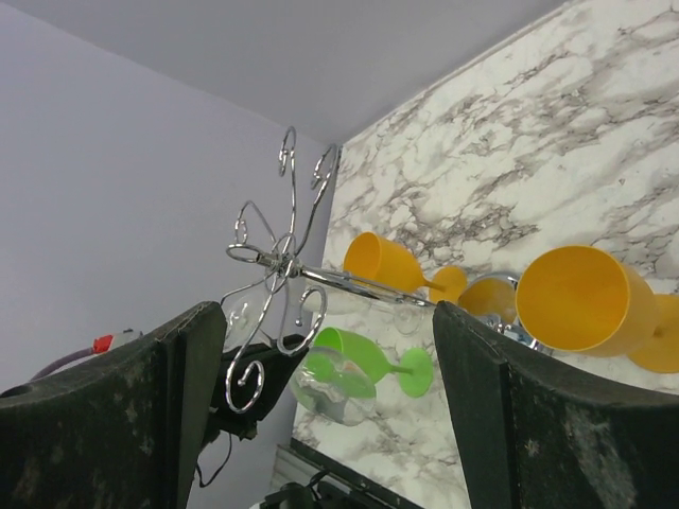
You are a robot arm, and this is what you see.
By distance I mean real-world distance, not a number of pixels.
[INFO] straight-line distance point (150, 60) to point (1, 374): 64.8 centimeters
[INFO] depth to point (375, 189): 87.6 centimeters
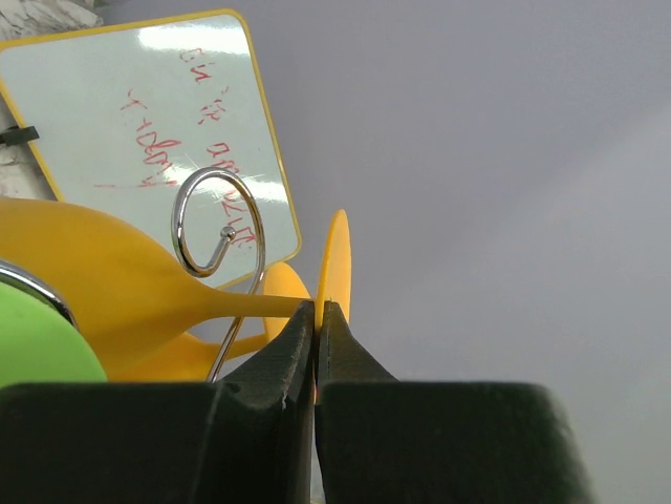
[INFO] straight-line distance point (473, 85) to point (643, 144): 25.0 centimeters
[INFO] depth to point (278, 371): 8.4 centimeters
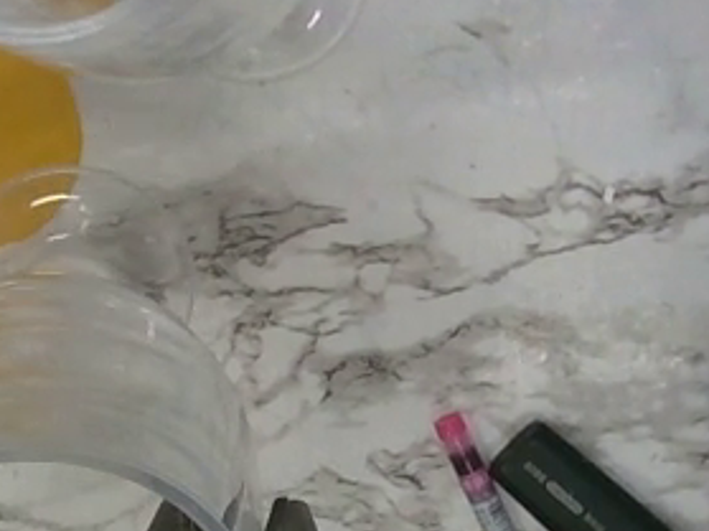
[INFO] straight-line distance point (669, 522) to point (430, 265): 11.4 centimeters
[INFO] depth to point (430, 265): 31.2 centimeters
